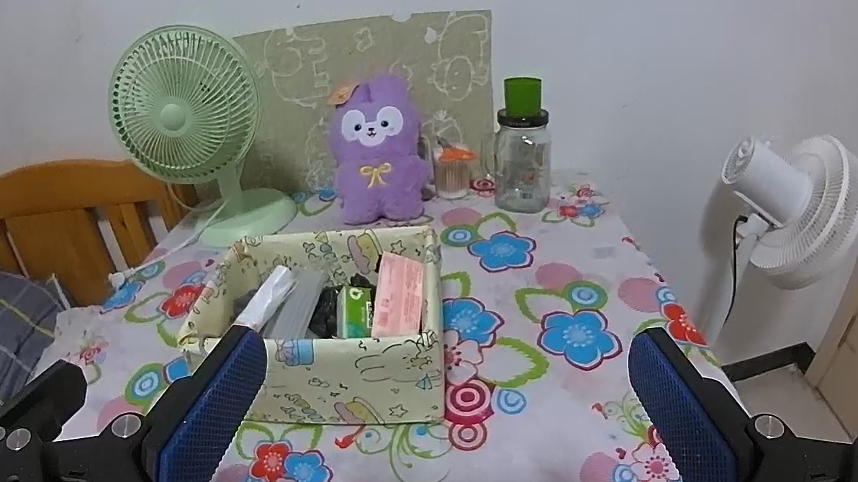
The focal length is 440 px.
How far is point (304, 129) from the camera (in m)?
0.72
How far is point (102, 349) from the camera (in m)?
0.38
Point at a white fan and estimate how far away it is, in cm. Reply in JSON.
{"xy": [807, 197], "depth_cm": 56.6}
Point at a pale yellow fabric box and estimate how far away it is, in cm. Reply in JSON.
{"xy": [315, 379], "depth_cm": 28.7}
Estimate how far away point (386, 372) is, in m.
0.29
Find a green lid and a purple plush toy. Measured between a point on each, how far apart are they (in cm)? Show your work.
Green lid: pixel (523, 90), depth ≈ 57.2 cm
Purple plush toy: pixel (379, 178), depth ≈ 61.5 cm
Offset in the image plane ≈ 22.8 cm
Depth offset = 61.5 - 57.2 = 4.3 cm
Straight-line distance = sqrt(offset in the image plane^2 + depth offset^2) = sqrt(22.8^2 + 4.3^2) = 23.2 cm
